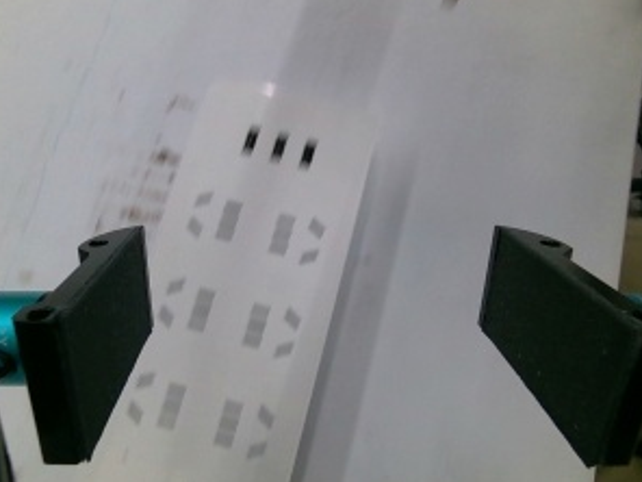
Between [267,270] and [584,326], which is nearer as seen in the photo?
[584,326]

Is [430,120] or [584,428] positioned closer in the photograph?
[584,428]

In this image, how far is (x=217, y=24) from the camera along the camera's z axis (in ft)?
0.892

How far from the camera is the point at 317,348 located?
20.2 cm

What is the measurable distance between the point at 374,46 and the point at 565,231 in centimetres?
14.2

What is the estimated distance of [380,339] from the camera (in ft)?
0.760

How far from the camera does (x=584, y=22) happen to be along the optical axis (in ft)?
0.928

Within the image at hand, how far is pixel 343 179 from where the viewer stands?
22.1 centimetres

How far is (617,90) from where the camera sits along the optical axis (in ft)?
0.894

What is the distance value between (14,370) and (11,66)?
0.260 meters

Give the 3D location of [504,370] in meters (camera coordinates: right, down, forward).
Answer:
(0.086, 0.061, 0.231)

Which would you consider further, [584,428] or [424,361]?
[424,361]

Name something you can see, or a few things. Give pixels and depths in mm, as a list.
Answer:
- strip (239,305): 204 mm

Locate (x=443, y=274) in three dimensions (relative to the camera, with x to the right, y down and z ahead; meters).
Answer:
(0.060, 0.017, 0.241)

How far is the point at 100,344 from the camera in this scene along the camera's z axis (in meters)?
0.078

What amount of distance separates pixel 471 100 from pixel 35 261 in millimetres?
249

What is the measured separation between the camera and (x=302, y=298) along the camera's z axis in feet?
0.678

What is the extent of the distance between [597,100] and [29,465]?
1.135 feet
